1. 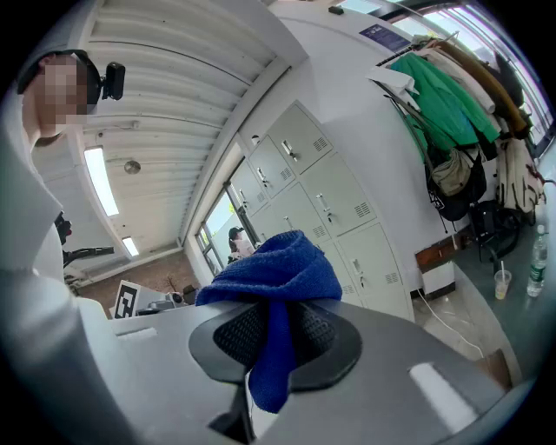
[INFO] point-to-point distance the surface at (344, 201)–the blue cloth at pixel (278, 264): 73.2 cm
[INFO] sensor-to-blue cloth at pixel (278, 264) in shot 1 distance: 8.7 cm
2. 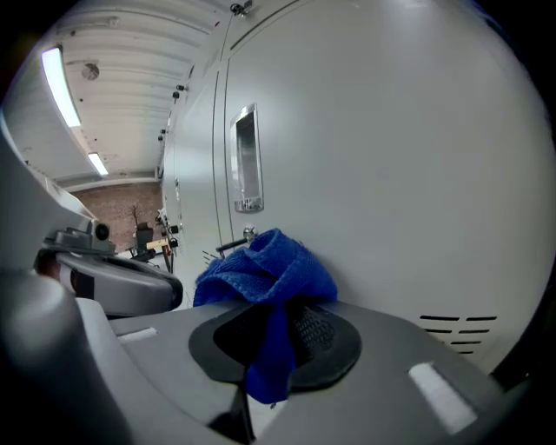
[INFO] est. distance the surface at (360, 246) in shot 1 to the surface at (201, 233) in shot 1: 411.5 cm
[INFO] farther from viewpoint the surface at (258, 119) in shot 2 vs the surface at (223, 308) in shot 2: the surface at (258, 119) in shot 2
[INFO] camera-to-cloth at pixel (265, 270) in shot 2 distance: 9.1 cm
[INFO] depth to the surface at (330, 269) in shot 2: 8.1 cm
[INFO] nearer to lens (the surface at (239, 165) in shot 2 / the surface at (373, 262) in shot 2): the surface at (373, 262) in shot 2
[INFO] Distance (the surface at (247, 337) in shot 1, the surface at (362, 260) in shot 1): 82.8 cm
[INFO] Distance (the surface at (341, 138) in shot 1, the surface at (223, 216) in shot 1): 260.7 cm
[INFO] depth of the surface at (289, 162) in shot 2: 8.8 cm
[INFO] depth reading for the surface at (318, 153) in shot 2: 7.4 cm
